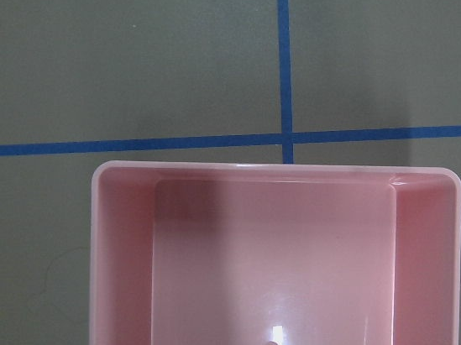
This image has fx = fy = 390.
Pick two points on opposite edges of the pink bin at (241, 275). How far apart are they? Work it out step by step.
True span ≈ 24.2 cm
Edge pixels: (91, 273), (458, 279)
Span in the image = √((458 - 91)² + (279 - 273)²) = 367 px
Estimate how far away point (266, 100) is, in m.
0.35
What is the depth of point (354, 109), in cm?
35.3
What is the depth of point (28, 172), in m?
0.36
